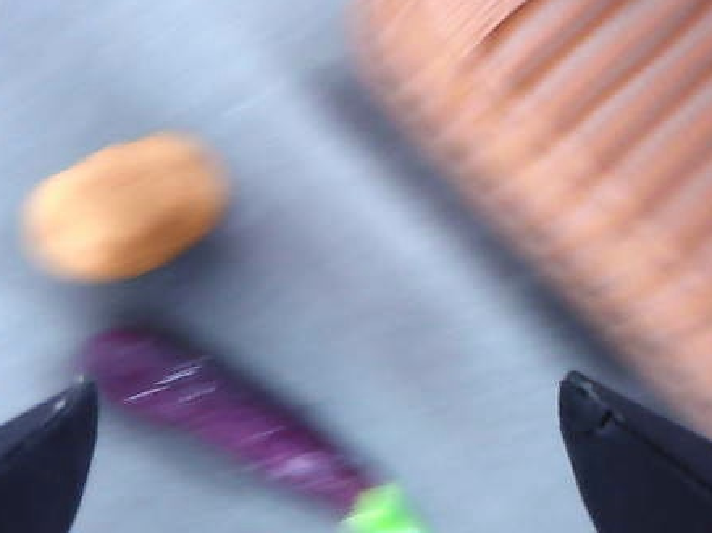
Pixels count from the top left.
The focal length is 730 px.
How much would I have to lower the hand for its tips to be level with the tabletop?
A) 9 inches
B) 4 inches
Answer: A
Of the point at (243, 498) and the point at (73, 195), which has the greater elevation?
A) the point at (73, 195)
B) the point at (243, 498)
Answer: A
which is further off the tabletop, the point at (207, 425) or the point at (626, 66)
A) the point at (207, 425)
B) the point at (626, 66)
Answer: B
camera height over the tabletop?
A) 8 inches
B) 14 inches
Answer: B
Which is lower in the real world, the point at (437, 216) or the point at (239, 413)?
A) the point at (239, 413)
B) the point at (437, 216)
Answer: B
